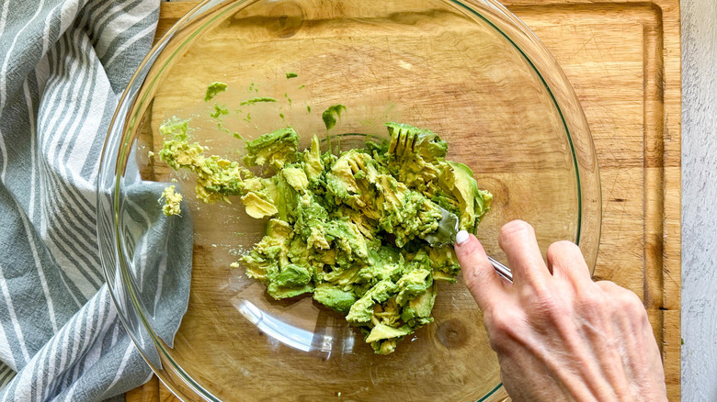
- distance from camera to the mashed avocado @ (x=347, y=218)? Measure in centimeters. No need to be exact.
- 44cm
- From the camera, how far is the point at (x=391, y=213)? Measure in centimeters. No need to be exact.
- 43cm
- Looking at this photo, what's the depth of the point at (x=551, y=3)? Measure in centimeters. No need to be exact.
- 45cm
- Let me check the distance from the metal fork @ (x=450, y=239) to the mashed avocado @ (x=347, y=218). Measure in centimeters. No need to be exact.
- 6cm
